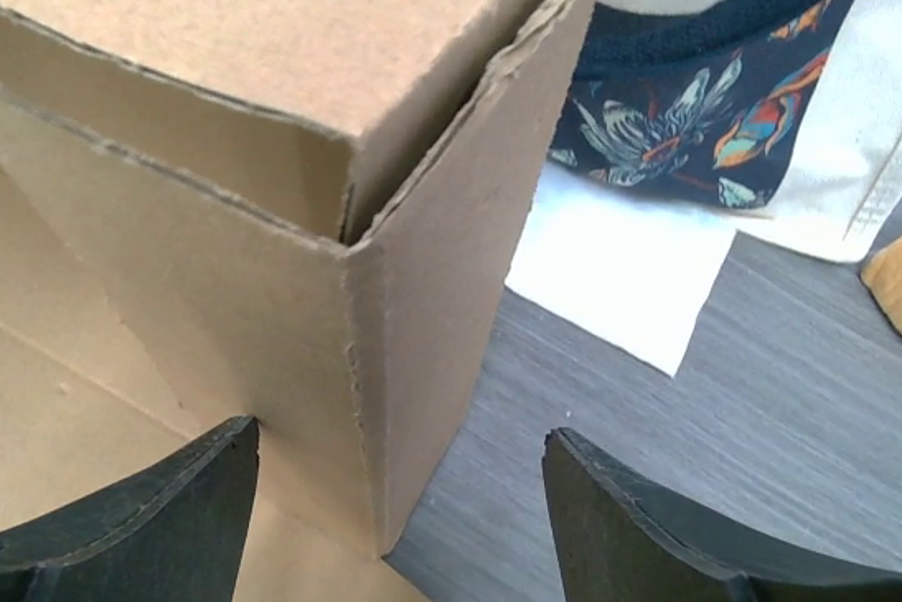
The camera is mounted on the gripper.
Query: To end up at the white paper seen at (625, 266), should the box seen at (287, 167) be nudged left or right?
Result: right
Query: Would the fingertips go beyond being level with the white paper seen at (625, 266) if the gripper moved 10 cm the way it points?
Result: no
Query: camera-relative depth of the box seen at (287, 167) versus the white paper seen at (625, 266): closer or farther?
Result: closer
